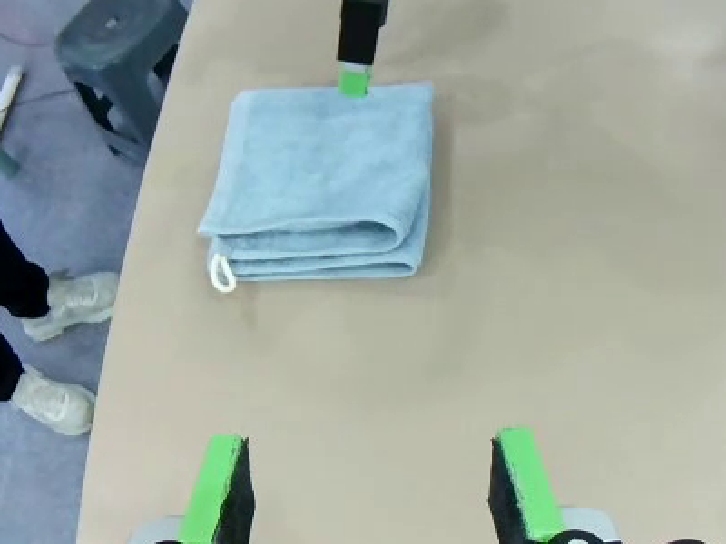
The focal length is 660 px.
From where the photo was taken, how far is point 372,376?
1.536 ft

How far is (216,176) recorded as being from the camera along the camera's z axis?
1.858ft

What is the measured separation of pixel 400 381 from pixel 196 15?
1.498 feet

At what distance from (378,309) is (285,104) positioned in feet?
0.684

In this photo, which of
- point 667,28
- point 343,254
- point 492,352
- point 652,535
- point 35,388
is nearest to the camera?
point 652,535

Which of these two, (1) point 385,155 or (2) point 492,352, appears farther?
(1) point 385,155

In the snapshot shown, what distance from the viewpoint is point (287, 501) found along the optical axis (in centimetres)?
44.0

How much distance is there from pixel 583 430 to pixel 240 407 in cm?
24.7

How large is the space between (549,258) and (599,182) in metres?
0.082

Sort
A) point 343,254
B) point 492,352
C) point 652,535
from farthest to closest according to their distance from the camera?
point 343,254 → point 492,352 → point 652,535

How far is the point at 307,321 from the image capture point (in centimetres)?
49.3

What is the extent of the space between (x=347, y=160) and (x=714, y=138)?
31.5cm

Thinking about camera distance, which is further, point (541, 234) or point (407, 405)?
point (541, 234)

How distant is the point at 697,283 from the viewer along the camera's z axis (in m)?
0.453

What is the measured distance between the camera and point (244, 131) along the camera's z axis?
1.851 feet

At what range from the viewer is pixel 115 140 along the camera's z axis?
1.681 metres

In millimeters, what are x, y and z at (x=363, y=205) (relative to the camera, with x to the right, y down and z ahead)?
(1, -51, 506)

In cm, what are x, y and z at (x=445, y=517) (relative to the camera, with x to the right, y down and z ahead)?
(5.5, 16.5, 41.9)

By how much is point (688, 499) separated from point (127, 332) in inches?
17.57

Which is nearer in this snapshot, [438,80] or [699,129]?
[699,129]

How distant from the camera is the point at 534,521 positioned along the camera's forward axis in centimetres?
10.8

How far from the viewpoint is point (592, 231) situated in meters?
0.486

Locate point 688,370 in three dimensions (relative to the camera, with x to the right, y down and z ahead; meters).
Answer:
(0.233, 0.070, 0.429)
